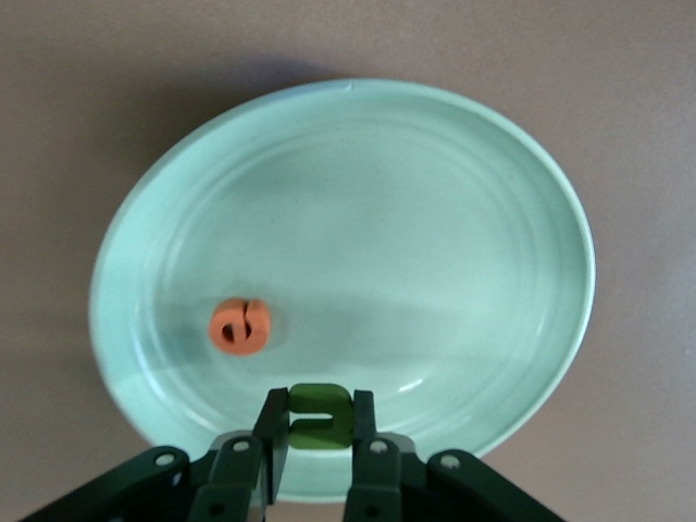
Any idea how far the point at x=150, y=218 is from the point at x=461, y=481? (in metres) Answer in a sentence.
The straight-line distance between the point at x=150, y=218 and the point at x=461, y=481 is 0.125 metres.
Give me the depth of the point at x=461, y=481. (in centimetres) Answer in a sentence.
The point at x=461, y=481 lies at roughly 10.2 centimetres from the camera.
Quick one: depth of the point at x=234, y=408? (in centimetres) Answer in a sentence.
The camera sees the point at x=234, y=408 at a depth of 20.3 centimetres.
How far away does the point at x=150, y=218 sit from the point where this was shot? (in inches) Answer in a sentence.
The estimated depth of the point at x=150, y=218 from the camera is 5.7 inches.
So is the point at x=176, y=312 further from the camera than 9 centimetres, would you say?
Yes
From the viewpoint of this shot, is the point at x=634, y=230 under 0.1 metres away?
No
